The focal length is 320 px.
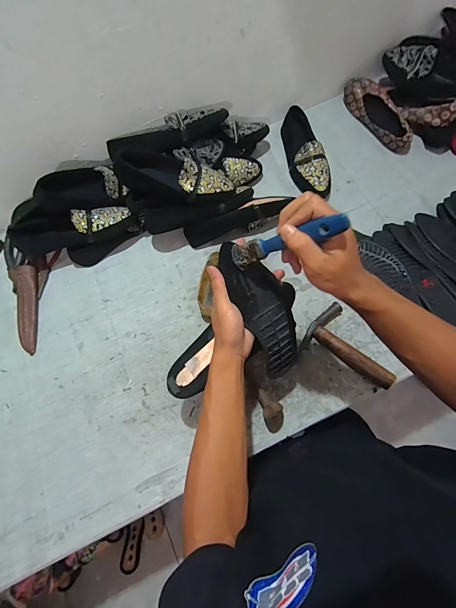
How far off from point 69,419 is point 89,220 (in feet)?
1.286

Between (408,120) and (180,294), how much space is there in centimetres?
68.9

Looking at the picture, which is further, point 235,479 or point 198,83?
point 198,83

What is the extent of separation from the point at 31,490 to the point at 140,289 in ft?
1.375

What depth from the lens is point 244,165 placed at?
28.76 inches

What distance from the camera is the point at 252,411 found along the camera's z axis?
60.5 centimetres

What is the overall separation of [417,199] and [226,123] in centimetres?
46.6

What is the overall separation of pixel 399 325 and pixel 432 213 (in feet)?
1.596

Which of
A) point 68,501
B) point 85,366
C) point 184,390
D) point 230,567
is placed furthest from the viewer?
point 85,366

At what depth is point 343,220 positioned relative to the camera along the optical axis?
297mm

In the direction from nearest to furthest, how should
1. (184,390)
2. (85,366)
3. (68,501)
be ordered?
1. (184,390)
2. (68,501)
3. (85,366)

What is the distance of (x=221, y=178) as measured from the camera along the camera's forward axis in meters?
0.663

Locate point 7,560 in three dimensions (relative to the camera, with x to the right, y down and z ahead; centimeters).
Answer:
(-36.7, 42.6, 53.2)

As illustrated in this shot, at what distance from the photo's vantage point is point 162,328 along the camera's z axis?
667 mm

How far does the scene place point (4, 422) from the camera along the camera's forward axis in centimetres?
61.6

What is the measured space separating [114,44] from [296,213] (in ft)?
1.580

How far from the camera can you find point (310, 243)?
321 millimetres

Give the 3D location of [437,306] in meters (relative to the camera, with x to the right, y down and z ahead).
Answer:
(0.394, 0.005, 0.600)

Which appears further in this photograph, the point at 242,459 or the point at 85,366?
the point at 85,366

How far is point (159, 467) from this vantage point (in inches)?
22.43

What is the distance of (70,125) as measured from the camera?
60.7 cm

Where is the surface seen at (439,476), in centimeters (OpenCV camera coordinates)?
(19.7, 16.1, 29.9)
